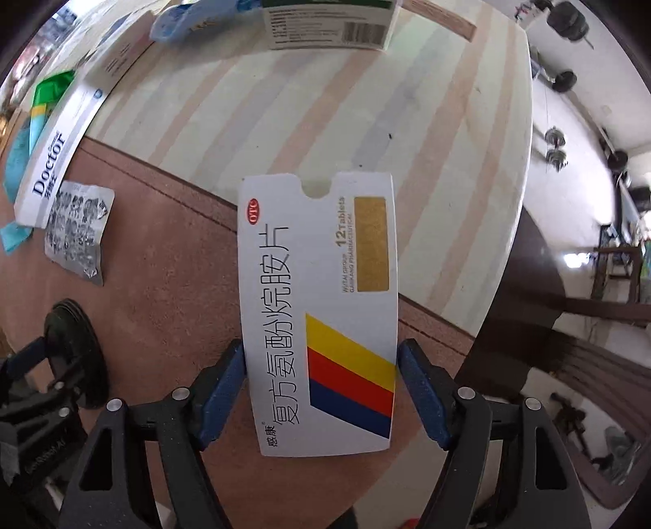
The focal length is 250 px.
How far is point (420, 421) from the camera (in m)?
0.13
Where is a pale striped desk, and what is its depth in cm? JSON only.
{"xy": [325, 101], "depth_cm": 11.5}
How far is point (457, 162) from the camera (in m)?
0.12
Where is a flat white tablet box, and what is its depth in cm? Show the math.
Location: (321, 309)
Edge pixels: (241, 317), (397, 312)
Size in the image = √((397 − 241)² + (317 − 312)²) = 156 px
Physical size ≈ 6.9 cm
Distance = focal length × physical size / size in the image = 250 × 6.9 / 156 = 11.1 cm
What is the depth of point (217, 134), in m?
0.11
